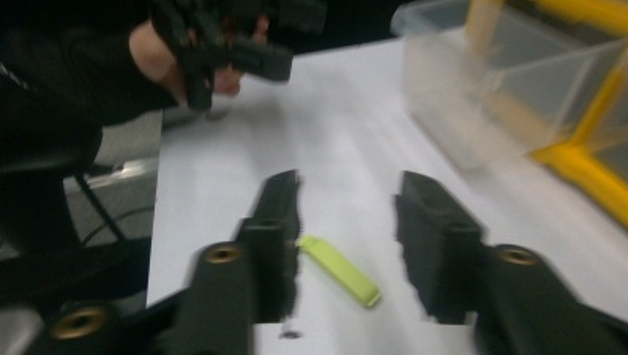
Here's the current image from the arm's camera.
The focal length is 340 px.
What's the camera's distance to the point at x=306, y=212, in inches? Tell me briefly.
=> The estimated depth of the point at x=306, y=212 from the camera is 10.5 in.
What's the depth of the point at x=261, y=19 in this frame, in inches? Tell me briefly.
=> From the viewpoint of this photo, the point at x=261, y=19 is 11.3 in away.
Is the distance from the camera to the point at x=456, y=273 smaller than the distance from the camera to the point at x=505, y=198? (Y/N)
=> Y
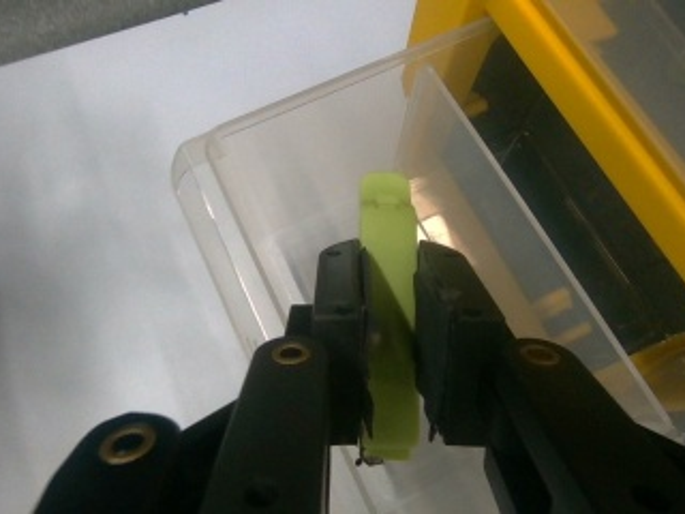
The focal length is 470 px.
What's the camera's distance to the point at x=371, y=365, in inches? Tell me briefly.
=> The estimated depth of the point at x=371, y=365 from the camera is 3.5 in.
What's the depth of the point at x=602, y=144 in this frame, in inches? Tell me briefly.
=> From the viewpoint of this photo, the point at x=602, y=144 is 4.3 in away.
